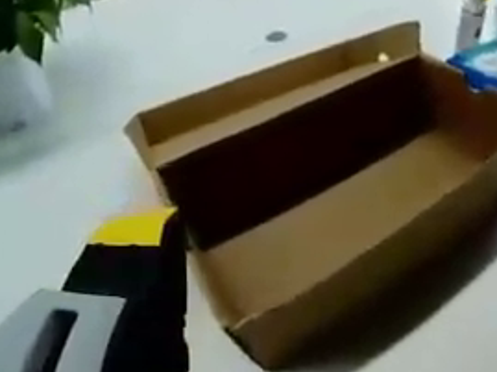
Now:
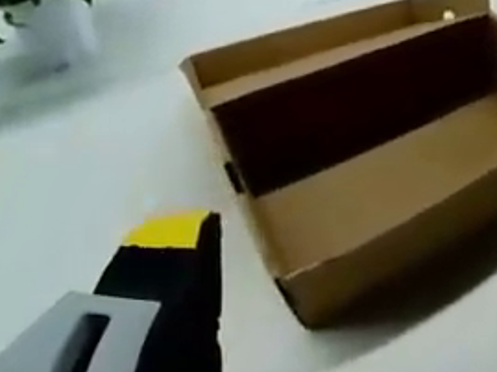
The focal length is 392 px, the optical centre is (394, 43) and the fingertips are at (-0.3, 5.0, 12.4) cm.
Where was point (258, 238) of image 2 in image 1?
[207, 291]
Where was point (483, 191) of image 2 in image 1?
[422, 229]
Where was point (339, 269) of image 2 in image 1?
[288, 314]
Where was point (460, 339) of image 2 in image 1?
[413, 371]
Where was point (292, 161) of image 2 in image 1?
[239, 214]
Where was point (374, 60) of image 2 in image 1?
[312, 109]
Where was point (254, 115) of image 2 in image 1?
[200, 171]
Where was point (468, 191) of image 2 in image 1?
[409, 229]
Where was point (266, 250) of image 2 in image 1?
[216, 302]
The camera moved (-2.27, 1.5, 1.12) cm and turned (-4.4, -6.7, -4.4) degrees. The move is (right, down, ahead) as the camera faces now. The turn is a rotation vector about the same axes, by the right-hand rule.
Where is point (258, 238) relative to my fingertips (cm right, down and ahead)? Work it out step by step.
Match in image 1: (207, 291)
Lens distortion: too large to triangulate
Depth ≈ 18.7 cm
Right of the camera ≈ -7.5 cm
Down from the camera ≈ 10.7 cm
From the fingertips = (right, down, depth) - fingertips = (-7.5, 10.7, 18.7) - (-0.3, 5.0, 12.4) = (-7.2, 5.7, 6.3) cm
Would closing now pinch that exact spot? no
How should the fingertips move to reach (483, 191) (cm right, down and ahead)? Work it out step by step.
Match in image 1: (422, 229)
Lens distortion: too large to triangulate
Depth ≈ 22.7 cm
Right of the camera ≈ 5.5 cm
Down from the camera ≈ 9.2 cm
From the fingertips = (right, down, depth) - fingertips = (5.5, 9.2, 22.7) - (-0.3, 5.0, 12.4) = (5.8, 4.2, 10.3) cm
Would closing now pinch that exact spot? no
